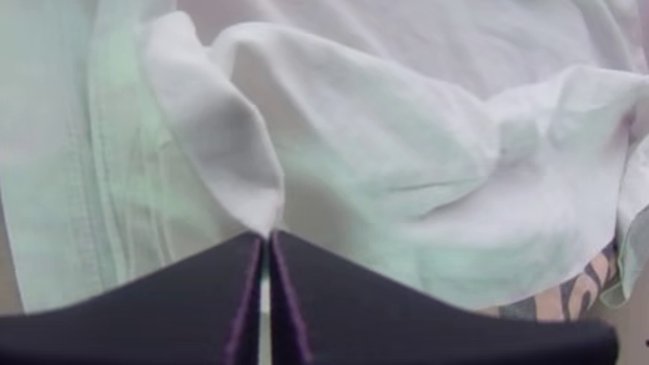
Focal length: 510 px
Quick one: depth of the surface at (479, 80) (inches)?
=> about 11.4 inches
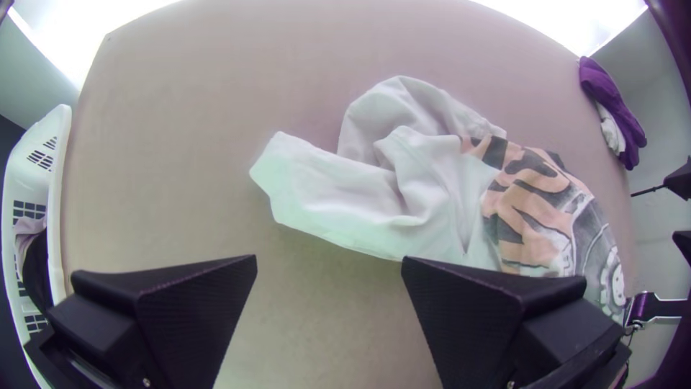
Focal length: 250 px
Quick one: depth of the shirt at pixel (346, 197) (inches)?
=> about 6.3 inches
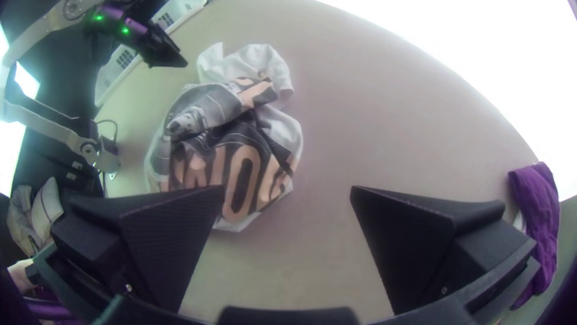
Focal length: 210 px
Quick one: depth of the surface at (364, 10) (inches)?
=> about 17.0 inches
